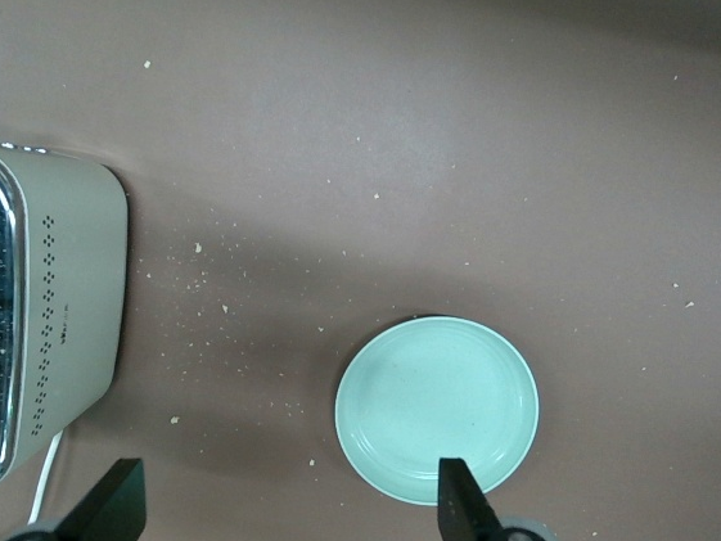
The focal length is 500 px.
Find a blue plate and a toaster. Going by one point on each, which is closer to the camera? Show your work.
Blue plate: pixel (438, 387), depth ≈ 50.4 cm
Toaster: pixel (18, 226), depth ≈ 31.5 cm
Comparison: 31.5 < 50.4
Answer: toaster
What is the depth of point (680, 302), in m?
0.485
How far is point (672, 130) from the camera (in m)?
0.457
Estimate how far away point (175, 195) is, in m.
0.485
